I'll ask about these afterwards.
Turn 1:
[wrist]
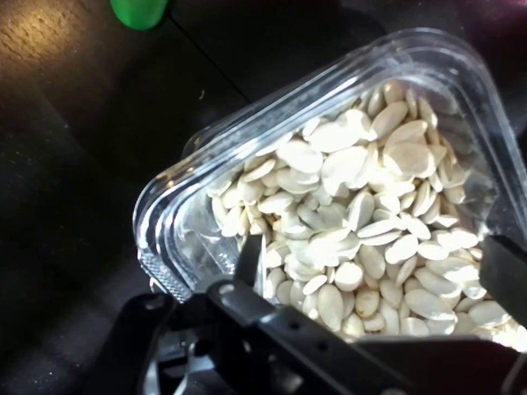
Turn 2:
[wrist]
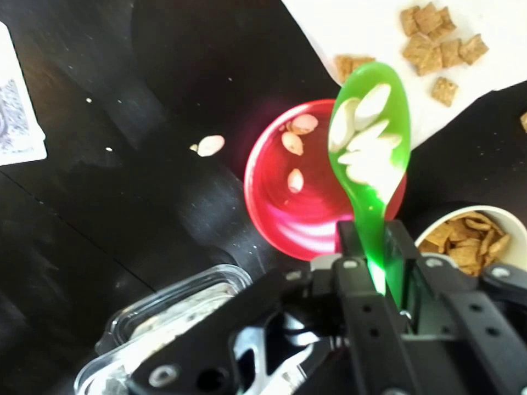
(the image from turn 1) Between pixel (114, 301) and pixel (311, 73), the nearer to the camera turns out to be pixel (311, 73).
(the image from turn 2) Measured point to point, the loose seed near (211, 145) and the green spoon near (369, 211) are seven inches apart.
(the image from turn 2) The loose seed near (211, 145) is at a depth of twelve inches.
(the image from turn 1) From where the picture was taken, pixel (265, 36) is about seven inches away.
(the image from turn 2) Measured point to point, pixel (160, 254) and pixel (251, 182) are four inches apart.
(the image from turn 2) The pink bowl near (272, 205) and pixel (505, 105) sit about nine inches from each other.
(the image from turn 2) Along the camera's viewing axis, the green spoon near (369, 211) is six inches out.
